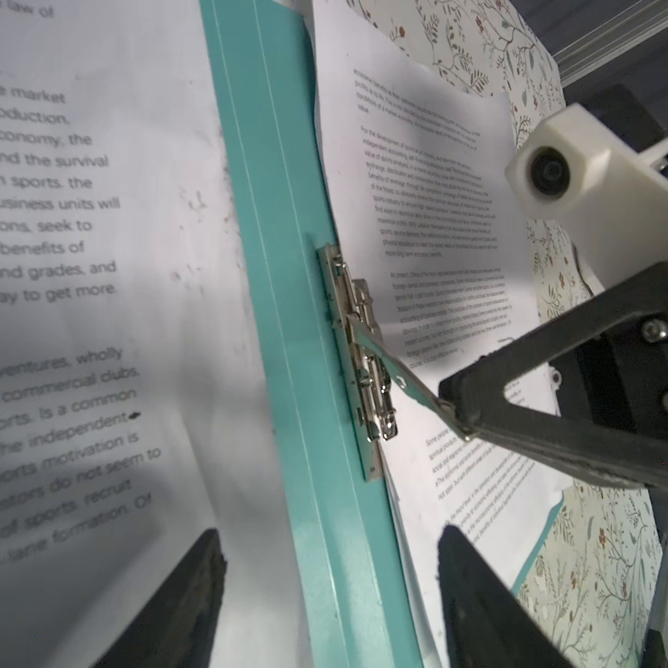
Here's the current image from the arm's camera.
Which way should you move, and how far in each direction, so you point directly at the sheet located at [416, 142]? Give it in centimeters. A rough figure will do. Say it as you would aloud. right: six centimetres, up: eight centimetres
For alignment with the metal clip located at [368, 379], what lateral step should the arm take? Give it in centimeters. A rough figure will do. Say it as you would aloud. right: two centimetres
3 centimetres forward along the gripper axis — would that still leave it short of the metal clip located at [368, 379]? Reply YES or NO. YES
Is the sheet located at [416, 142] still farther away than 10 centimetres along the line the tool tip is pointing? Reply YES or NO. YES
